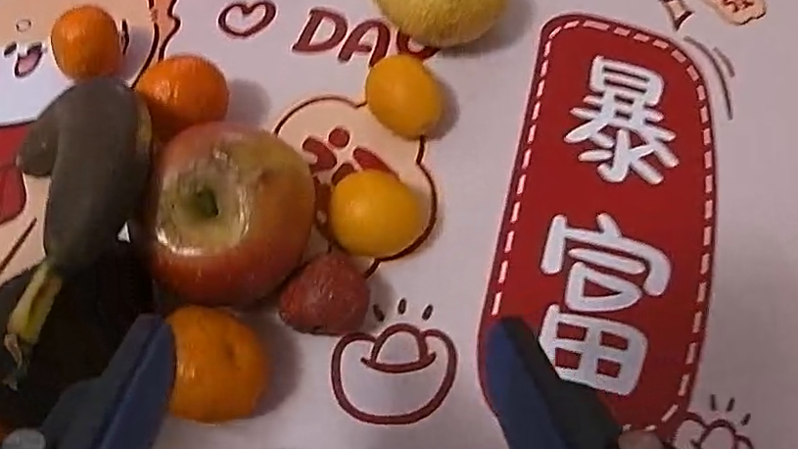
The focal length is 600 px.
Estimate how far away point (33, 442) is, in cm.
7.4
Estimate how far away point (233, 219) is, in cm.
18.7
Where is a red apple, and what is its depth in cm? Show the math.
Pixel: (232, 207)
Opposite edges: (212, 305), (247, 127)
Apparent span = √((247 - 212)² + (305 - 127)²) = 181 px
True span ≈ 6.1 cm
Distance from the camera = focal length · true span / apparent span = 600 · 6.1 / 181 = 20.2 cm
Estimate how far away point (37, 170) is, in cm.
25.8
